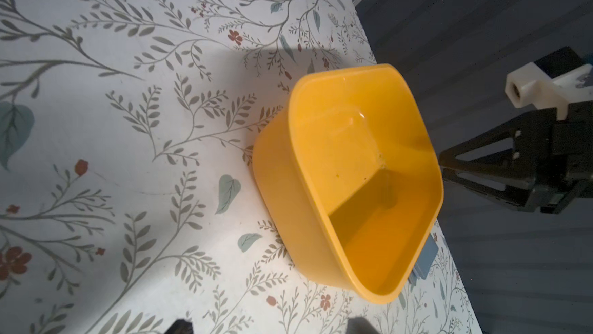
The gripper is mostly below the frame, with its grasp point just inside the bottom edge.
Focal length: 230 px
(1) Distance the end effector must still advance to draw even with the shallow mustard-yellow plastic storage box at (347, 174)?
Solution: That'd be 0.195 meters.
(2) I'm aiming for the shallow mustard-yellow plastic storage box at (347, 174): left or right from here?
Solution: Confirmed: right.
